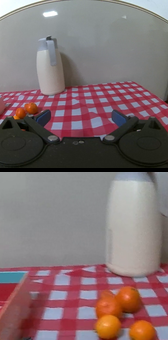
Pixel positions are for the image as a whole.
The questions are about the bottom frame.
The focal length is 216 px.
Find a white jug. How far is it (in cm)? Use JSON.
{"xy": [133, 218], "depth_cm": 41.5}
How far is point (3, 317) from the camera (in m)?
0.225
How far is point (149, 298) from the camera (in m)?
0.381
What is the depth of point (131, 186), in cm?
39.4
